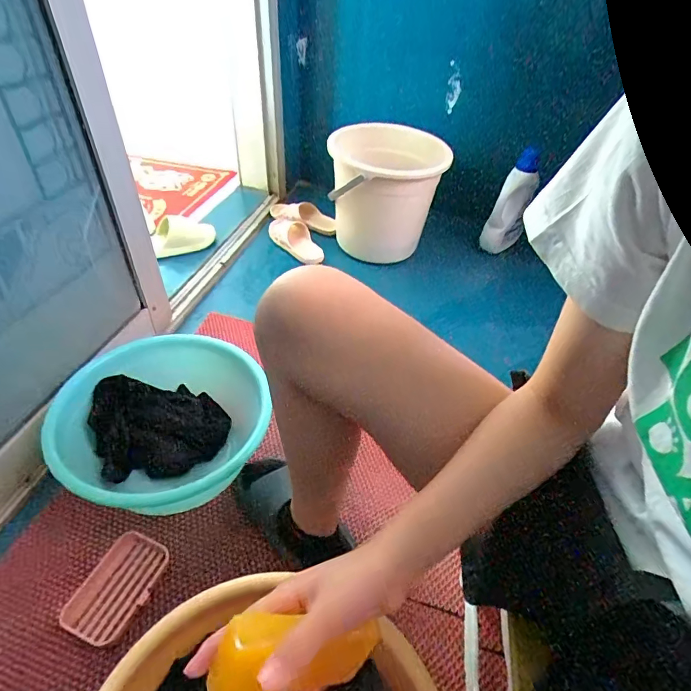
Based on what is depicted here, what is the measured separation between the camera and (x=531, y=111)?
109.0cm

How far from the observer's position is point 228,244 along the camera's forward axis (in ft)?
3.727

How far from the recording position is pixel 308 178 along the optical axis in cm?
137.1

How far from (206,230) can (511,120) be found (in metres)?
0.821

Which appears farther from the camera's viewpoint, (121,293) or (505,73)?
(505,73)

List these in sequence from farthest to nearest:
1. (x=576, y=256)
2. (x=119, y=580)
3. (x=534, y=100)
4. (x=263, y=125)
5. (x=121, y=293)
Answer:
(x=263, y=125) → (x=534, y=100) → (x=121, y=293) → (x=119, y=580) → (x=576, y=256)

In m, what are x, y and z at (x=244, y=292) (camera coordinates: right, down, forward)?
(-0.275, -0.143, 1.181)

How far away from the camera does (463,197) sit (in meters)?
1.172

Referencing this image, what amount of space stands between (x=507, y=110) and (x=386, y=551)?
1.104 metres

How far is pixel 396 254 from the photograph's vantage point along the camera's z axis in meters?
1.211

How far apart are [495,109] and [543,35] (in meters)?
0.204

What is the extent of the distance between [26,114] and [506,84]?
99.4 cm

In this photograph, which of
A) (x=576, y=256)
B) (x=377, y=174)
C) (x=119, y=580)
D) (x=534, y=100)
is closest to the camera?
(x=576, y=256)

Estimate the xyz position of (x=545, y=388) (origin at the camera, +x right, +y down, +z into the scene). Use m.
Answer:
(0.171, 0.037, 0.373)

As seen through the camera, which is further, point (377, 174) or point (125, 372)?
point (377, 174)

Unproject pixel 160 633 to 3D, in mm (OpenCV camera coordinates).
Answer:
(-201, 312, 471)

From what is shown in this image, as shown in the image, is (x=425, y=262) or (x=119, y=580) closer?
(x=119, y=580)

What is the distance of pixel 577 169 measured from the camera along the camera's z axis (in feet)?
0.959

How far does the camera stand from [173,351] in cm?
76.9

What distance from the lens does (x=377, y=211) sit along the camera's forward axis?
1024 millimetres

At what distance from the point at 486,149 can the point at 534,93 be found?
0.162 m

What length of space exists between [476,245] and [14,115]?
3.464ft

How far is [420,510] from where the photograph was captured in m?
0.329
